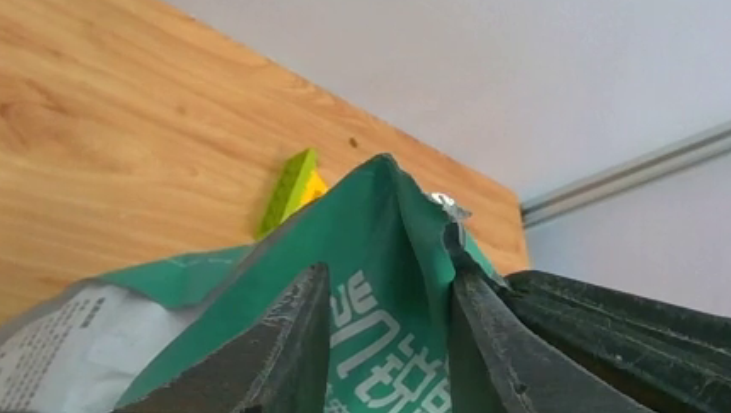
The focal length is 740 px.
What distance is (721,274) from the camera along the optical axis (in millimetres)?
854

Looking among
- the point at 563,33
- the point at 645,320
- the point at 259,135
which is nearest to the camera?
the point at 645,320

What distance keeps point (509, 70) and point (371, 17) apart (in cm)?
17.0

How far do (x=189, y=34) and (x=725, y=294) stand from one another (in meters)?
0.662

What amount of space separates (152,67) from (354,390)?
0.480 meters

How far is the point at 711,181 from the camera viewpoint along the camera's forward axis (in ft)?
2.928

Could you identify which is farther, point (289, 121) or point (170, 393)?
point (289, 121)

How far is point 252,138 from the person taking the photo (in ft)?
2.095

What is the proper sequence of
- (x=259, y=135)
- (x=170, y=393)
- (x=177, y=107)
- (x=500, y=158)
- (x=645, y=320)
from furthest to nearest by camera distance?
(x=500, y=158), (x=259, y=135), (x=177, y=107), (x=645, y=320), (x=170, y=393)

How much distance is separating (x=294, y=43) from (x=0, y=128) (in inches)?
11.33

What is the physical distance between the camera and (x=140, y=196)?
1.739 feet

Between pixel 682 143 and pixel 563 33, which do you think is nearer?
pixel 563 33

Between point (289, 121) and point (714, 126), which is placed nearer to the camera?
point (289, 121)

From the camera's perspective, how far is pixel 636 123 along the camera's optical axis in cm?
86.3

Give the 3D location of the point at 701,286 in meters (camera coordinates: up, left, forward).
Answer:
(-0.096, -0.405, 0.867)

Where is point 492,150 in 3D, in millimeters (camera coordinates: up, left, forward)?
(69, -155, 893)

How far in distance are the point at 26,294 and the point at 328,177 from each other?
1.049ft

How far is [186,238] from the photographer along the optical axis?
1.794 ft

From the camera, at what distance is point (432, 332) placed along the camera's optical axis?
0.149m

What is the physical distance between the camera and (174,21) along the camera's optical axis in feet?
2.024

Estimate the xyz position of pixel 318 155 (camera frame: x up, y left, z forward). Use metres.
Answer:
(0.049, 0.044, 0.701)

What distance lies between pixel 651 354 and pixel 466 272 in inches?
1.41

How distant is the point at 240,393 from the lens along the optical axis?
0.085 metres
